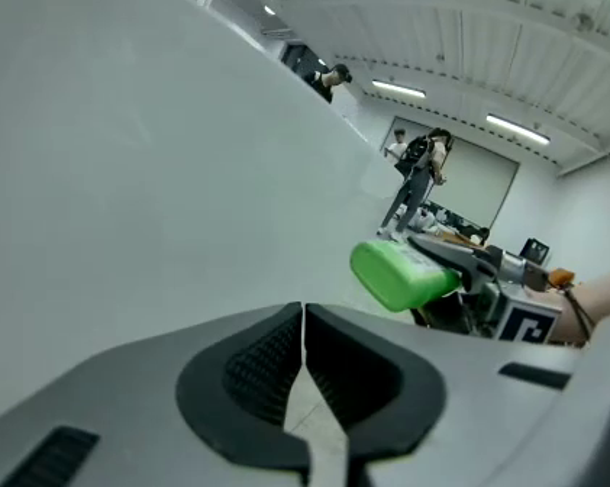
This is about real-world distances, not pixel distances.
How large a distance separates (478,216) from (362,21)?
4957mm

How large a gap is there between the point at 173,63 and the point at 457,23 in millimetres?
3614

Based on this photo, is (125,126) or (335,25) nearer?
(125,126)

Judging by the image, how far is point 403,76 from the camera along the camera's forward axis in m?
3.302

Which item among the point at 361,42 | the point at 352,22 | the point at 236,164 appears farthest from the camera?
the point at 361,42

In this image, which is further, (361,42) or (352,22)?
(361,42)

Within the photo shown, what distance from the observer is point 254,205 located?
0.249 meters

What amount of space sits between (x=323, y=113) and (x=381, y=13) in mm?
3711

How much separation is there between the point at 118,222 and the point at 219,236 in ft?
0.356

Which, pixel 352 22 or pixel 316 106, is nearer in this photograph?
pixel 316 106

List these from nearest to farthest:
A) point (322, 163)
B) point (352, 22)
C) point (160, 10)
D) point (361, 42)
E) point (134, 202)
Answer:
point (160, 10) → point (134, 202) → point (322, 163) → point (352, 22) → point (361, 42)

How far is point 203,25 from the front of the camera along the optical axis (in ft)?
0.320

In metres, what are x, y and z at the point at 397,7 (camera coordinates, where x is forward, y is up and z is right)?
(1.760, 3.070, 1.310)

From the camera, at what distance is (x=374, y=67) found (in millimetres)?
3565

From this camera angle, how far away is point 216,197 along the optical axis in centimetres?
20.4

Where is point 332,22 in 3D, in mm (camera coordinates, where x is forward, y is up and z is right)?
(2592, 3777, 516)

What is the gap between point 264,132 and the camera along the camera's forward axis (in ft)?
0.650

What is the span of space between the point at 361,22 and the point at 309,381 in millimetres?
4341

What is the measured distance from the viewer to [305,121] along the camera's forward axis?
0.227 m

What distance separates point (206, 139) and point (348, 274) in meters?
0.731

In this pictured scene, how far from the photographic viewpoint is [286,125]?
0.695ft

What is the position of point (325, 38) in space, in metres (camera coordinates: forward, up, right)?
(3.173, 4.040, 0.439)

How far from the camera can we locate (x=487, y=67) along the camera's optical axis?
204.8 cm
